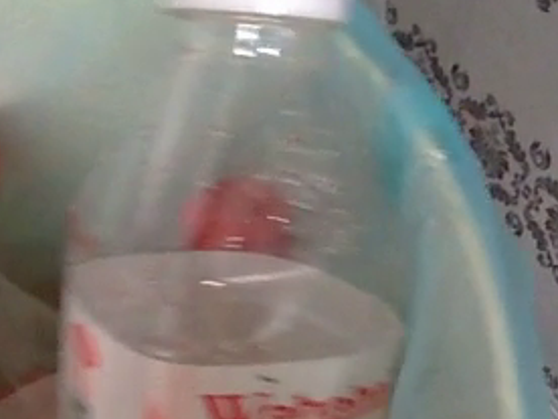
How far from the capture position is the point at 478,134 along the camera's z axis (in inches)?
17.04

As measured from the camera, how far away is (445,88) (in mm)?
441

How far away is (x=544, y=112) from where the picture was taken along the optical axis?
14.83 inches

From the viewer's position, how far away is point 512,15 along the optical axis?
1.201 ft

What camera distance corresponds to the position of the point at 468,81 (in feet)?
1.377

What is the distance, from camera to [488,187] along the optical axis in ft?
1.456

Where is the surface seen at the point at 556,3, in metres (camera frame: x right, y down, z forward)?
(0.108, -0.080, 0.339)

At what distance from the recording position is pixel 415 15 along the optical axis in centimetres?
43.7

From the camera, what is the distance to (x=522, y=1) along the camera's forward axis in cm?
35.7

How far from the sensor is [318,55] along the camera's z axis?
153 mm
